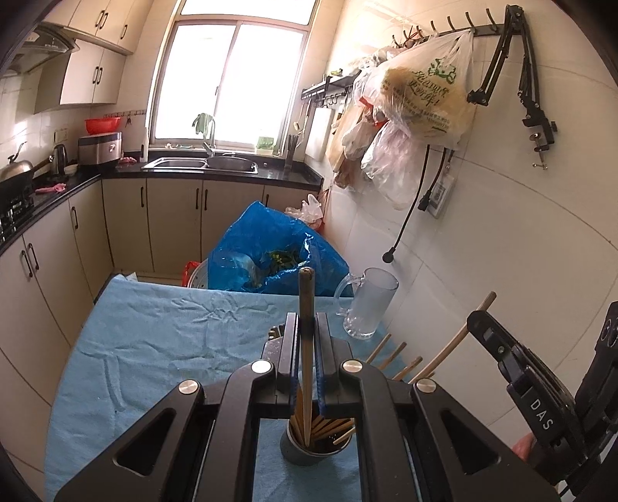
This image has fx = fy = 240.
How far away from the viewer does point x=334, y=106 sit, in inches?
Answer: 48.0 in
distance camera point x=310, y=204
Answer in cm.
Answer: 120.1 cm
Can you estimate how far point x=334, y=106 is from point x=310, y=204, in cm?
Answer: 66.0 cm
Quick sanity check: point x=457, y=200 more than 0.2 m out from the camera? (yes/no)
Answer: yes
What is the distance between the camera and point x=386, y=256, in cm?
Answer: 70.8 cm
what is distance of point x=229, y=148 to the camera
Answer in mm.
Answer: 1715 mm
